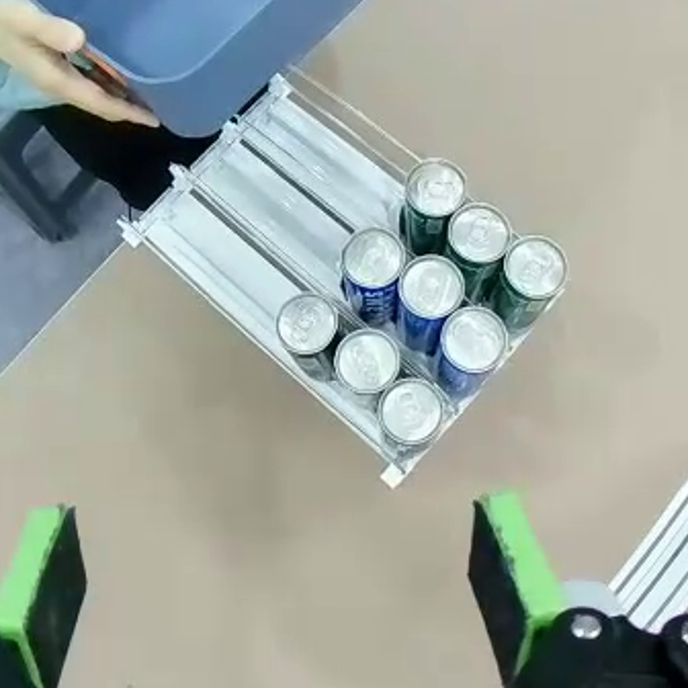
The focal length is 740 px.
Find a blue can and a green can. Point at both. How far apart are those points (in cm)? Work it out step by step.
Blue can: pixel (431, 289), depth: about 56.6 cm
Green can: pixel (531, 279), depth: about 55.7 cm
Gap across the image: about 8.0 cm
Depth gap = 56.6 - 55.7 = 0.9 cm
Total distance = sqrt(gap across the image^2 + depth gap^2) = sqrt(8.0^2 + 0.9^2) = 8.1 cm
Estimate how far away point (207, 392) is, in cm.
71.4
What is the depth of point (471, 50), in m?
0.778
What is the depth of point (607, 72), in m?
0.750
